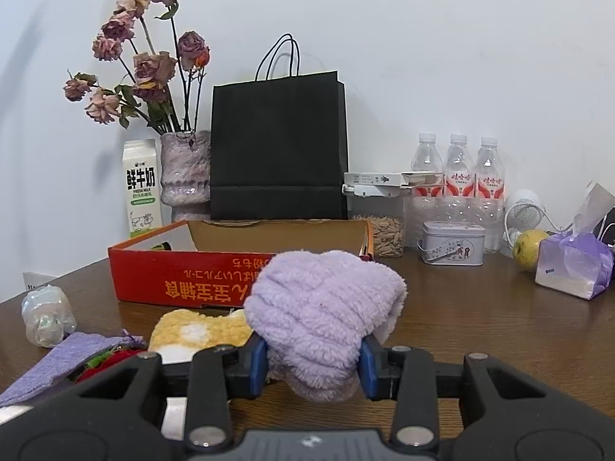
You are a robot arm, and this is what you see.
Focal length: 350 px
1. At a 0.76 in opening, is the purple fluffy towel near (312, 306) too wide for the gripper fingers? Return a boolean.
true
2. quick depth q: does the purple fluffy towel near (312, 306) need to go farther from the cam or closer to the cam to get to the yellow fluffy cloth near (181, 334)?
farther
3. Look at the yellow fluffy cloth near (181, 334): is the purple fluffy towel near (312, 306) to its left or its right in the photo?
right
